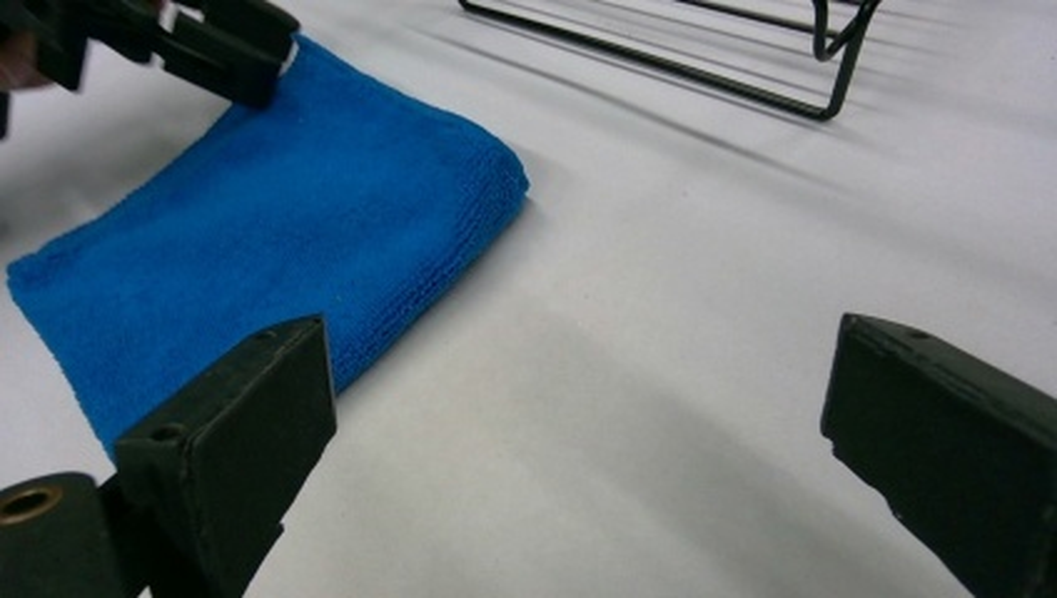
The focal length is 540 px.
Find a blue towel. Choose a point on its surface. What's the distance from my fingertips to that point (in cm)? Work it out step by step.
Where the fingertips would meet: pixel (570, 330), depth ≈ 11.2 cm
Blue towel: pixel (327, 208), depth ≈ 20.8 cm
Forward = object depth − fingertip depth = 20.8 − 11.2 = 9.6 cm
Right of the fingertips ≈ -8.5 cm
Down from the fingertips ≈ -4.1 cm
Straight-line distance = √(forward² + right² + down²) = √(9.6² + (-8.5)² + (-4.1)²) = 13.5 cm
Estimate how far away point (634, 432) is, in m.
0.145
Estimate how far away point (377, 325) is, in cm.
17.6
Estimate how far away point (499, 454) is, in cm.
15.0
